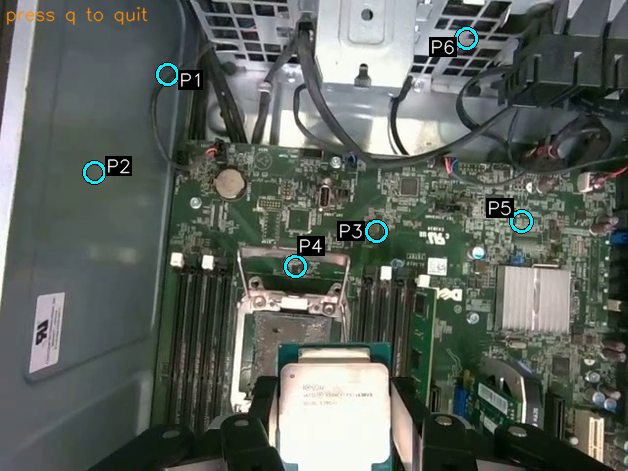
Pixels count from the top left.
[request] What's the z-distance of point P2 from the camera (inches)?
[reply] Around 6.9in
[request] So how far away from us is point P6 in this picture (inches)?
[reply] Around 9.2in
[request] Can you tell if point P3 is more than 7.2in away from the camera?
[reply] Yes
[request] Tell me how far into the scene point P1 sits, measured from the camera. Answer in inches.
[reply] Around 9.8in
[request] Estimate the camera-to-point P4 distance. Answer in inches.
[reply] Around 10.4in
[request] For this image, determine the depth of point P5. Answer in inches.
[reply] Around 10.4in
